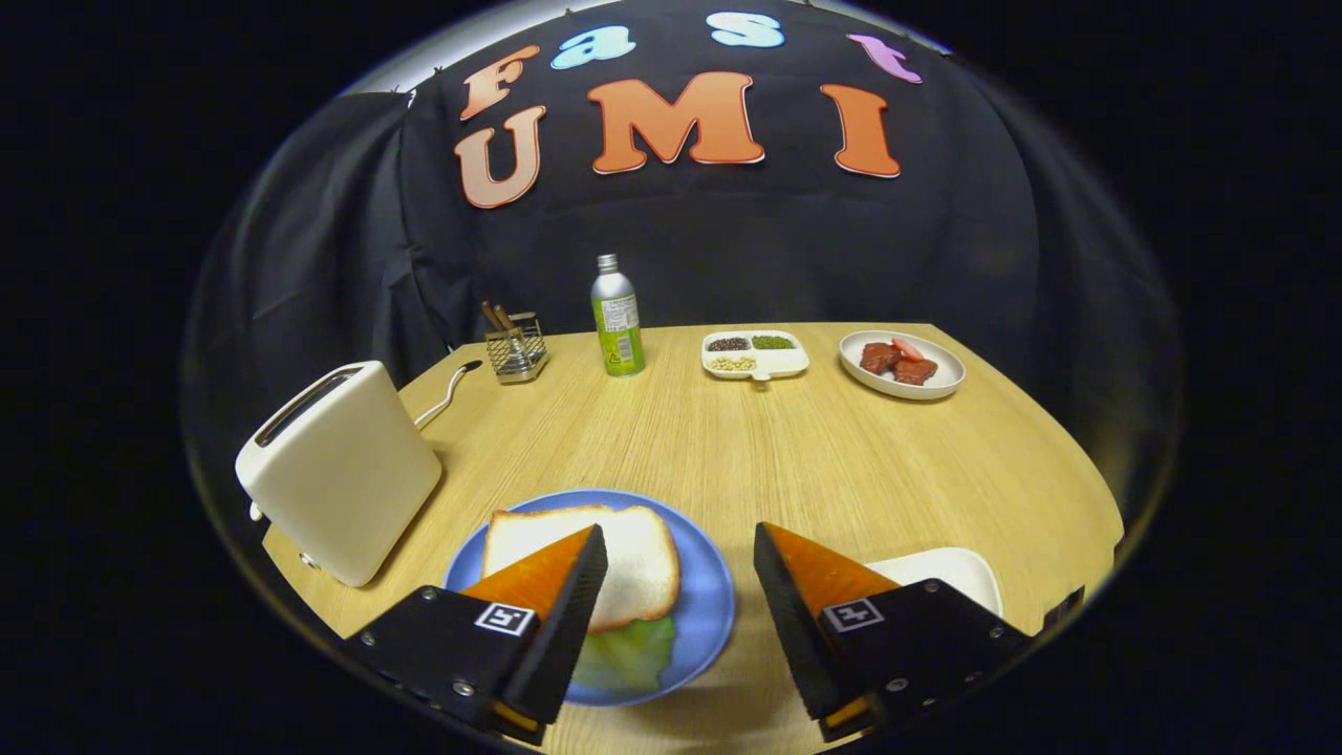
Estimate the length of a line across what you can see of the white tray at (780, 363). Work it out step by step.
Real size ≈ 16.6 cm
Edges: (701, 355), (806, 355)
Size in pixels = 806 − 701 = 105 px
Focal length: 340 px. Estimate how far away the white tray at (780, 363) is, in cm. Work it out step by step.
Distance from the camera = focal length × real size ÷ size in pixels = 340 × 16.6 ÷ 105 = 53.8 cm
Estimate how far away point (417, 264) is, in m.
0.76
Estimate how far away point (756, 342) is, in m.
0.57
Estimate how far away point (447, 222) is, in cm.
72.1
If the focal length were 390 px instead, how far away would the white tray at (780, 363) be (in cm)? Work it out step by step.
Distance from the camera = focal length × real size ÷ size in pixels = 390 × 16.6 ÷ 105 = 61.7 cm
